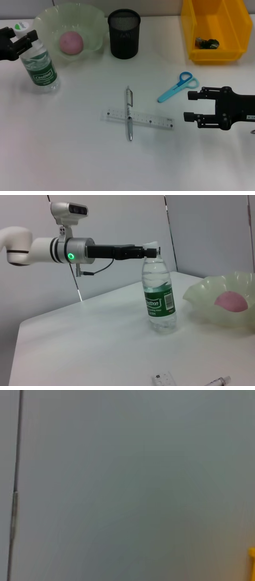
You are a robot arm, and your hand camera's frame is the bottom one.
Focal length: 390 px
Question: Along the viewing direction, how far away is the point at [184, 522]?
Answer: 50.5 centimeters

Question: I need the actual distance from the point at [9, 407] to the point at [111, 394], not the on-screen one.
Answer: 10.6 centimeters

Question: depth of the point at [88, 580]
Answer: 43.3 centimeters

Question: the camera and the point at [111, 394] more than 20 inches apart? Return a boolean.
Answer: false

